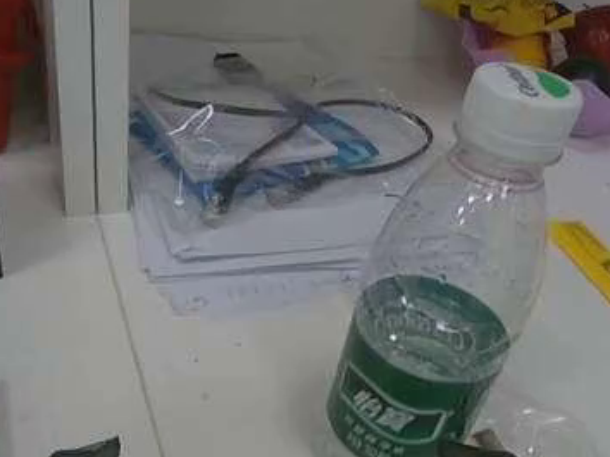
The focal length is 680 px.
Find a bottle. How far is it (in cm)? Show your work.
Location: (452, 276)
Opposite edges: (374, 245), (524, 320)
Apparent span = √((524 − 374)² + (320 − 245)²) = 168 px
True span ≈ 5.9 cm
Distance from the camera = focal length × true span / apparent span = 680 × 5.9 / 168 = 23.9 cm
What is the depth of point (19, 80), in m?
0.53
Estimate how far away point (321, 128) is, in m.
0.49
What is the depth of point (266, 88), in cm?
51.8
